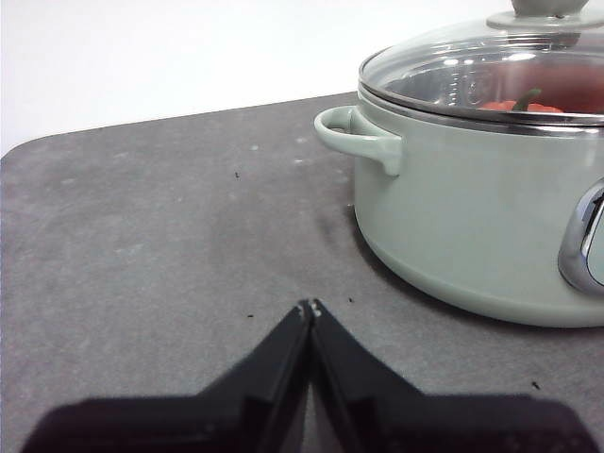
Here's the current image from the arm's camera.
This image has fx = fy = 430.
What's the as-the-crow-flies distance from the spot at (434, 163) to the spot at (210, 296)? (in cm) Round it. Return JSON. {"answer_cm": 19}
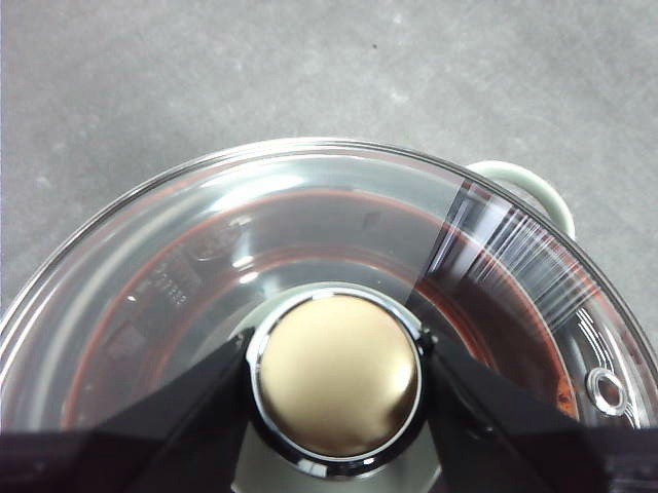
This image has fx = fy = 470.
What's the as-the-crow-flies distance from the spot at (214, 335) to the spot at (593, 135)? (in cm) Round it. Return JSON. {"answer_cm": 37}
